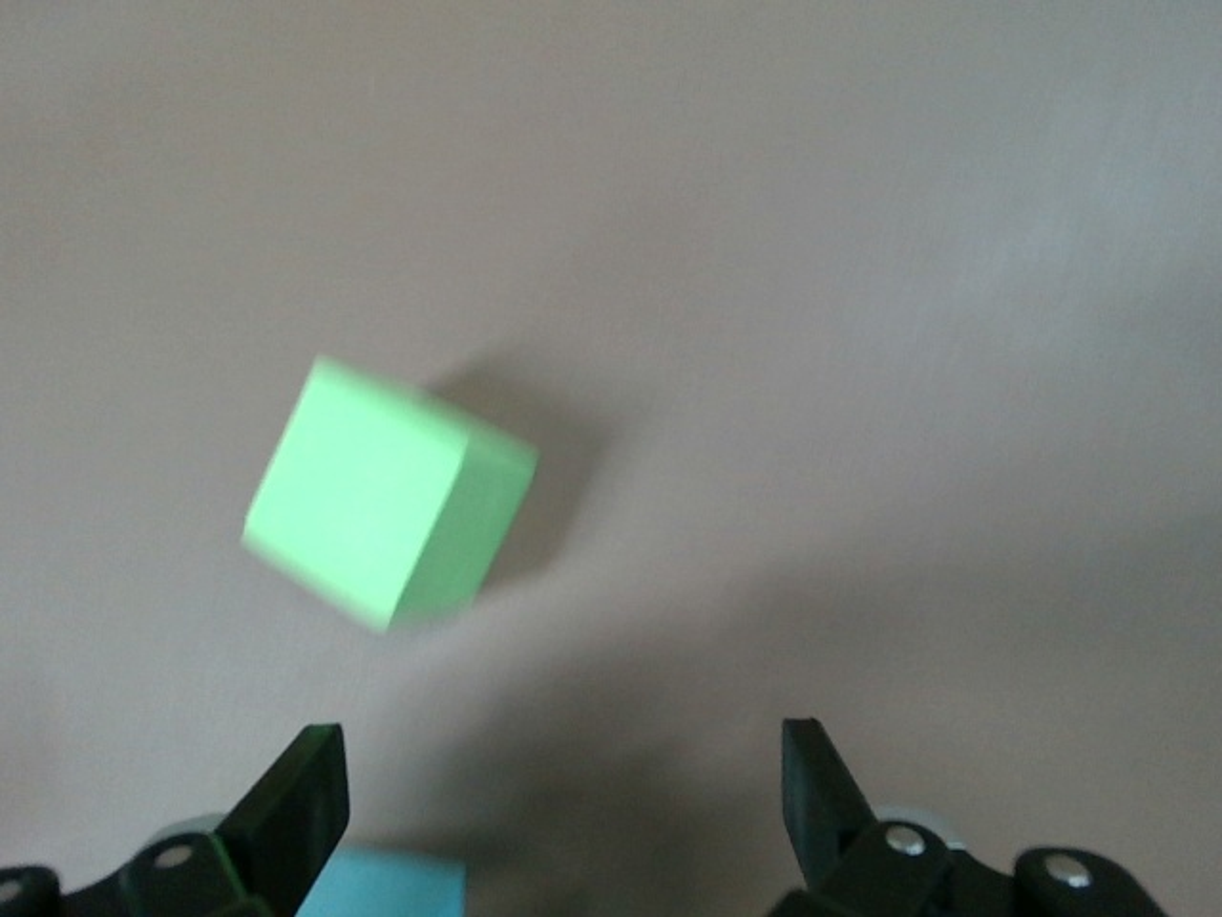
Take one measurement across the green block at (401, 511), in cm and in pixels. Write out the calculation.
Real size: about 8.2 cm
Opposite edges: (274, 452), (494, 555)
Size in the image = sqrt((494 - 274)^2 + (555 - 452)^2) = 243 px
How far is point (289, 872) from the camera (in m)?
0.122
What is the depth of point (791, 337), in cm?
24.8
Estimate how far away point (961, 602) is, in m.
0.232
